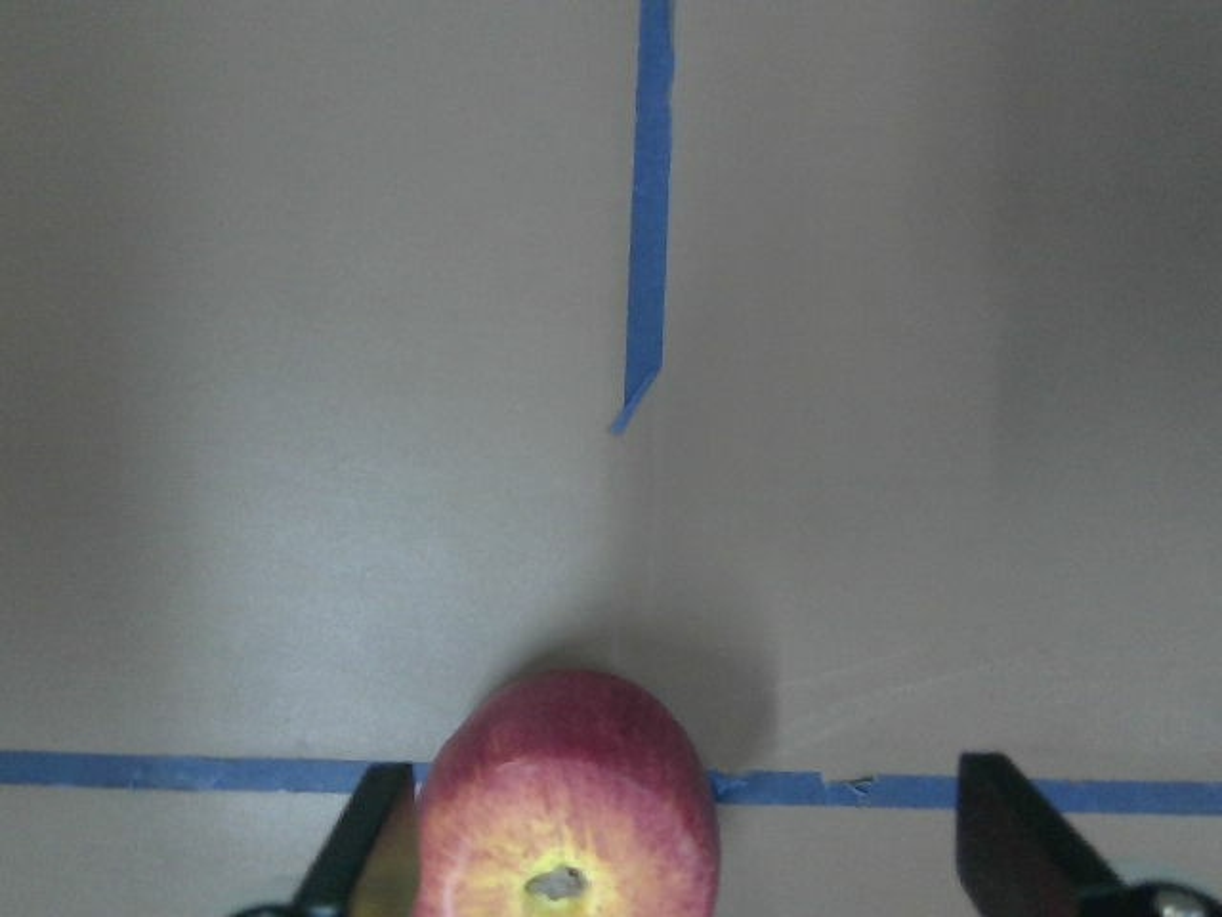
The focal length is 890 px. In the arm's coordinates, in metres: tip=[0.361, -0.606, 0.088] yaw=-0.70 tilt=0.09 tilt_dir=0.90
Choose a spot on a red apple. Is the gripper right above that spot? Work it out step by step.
Red apple: pixel (569, 805)
Spot straight below the gripper: (660, 659)
Error right in the picture: about -0.022 m
Error up in the picture: about -0.019 m
Picture right, in the arm's axes = (cos(yaw), sin(yaw)) = (cos(-0.70), sin(-0.70)) = (0.765, -0.644)
Picture up, in the arm's axes = (-sin(yaw), cos(yaw)) = (0.644, 0.765)
Move = error right * picture right + error up * picture up = -0.022 * (0.765, -0.644) + (-0.019) * (0.644, 0.765) = (-0.029, 0.000) m
Target = tip + move = (0.361, -0.606) + (-0.029, 0.000) = (0.332, -0.606) m
Distance to move = sqrt((-0.029)^2 + 0.000^2) = 0.029 m
Lined up (within 0.02 m)? 0.029 >= 0.02, so no
